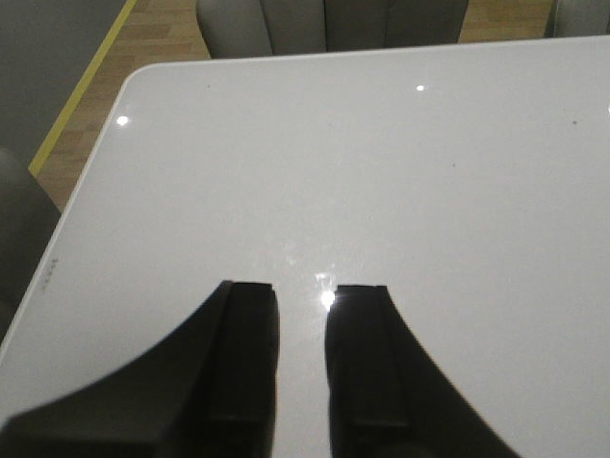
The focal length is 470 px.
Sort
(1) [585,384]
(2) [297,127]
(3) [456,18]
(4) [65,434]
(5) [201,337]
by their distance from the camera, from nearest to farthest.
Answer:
(4) [65,434] < (5) [201,337] < (1) [585,384] < (2) [297,127] < (3) [456,18]

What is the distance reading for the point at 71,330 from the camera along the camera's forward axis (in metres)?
0.48

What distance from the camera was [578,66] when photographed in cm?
63.5

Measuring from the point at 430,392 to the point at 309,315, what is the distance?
15.17 inches

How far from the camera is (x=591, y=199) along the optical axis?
1.653 ft

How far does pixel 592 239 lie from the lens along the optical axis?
0.48 meters

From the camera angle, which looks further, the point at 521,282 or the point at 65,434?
the point at 521,282

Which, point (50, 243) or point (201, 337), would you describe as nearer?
point (201, 337)

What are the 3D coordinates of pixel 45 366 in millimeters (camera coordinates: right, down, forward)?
(-246, 130, 458)

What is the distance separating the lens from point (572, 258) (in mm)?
465

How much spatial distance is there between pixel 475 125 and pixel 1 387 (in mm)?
586

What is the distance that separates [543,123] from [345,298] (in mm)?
568

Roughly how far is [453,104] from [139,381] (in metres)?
0.62

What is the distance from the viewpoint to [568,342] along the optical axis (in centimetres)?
41.8

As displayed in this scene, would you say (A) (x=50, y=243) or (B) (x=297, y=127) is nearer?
(A) (x=50, y=243)

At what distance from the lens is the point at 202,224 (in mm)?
544

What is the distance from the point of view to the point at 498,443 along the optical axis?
0.222 ft

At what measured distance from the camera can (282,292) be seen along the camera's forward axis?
0.48 m

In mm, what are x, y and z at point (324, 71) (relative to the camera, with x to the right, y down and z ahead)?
(29, -235, 695)

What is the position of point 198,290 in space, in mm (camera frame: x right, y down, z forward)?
(-110, 63, 491)

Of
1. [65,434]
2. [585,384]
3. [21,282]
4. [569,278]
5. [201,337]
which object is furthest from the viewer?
[21,282]

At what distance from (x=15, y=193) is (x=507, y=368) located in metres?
0.65

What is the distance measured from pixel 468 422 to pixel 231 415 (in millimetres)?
37
